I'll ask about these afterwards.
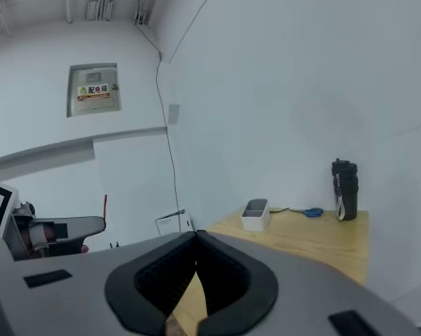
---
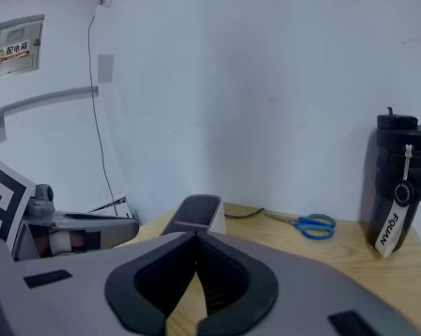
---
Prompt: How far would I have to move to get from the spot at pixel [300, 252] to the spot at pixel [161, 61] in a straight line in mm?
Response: About 623 millimetres

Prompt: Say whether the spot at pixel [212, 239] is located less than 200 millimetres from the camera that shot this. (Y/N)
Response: Y

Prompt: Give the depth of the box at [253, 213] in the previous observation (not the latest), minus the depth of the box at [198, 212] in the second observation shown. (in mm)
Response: 267 millimetres

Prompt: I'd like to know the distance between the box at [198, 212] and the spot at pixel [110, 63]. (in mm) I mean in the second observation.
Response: About 1049 millimetres

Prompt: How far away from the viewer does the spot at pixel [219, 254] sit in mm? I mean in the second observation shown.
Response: About 78 millimetres

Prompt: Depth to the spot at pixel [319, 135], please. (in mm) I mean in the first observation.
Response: About 463 millimetres

